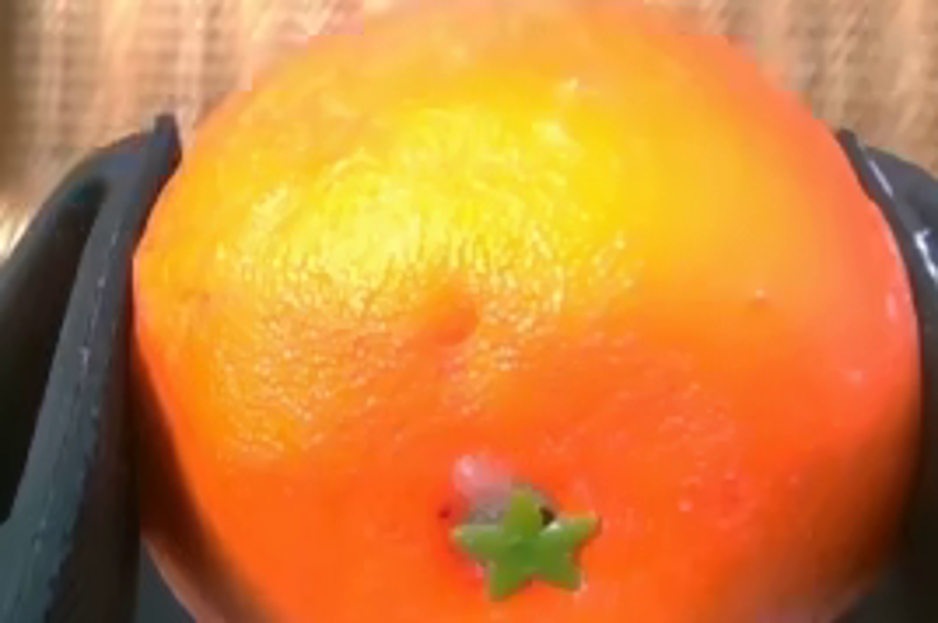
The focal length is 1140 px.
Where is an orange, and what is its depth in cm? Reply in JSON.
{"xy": [526, 327], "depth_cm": 8.3}
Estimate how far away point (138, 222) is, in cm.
10.6
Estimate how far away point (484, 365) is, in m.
0.08
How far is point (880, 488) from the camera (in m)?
0.09
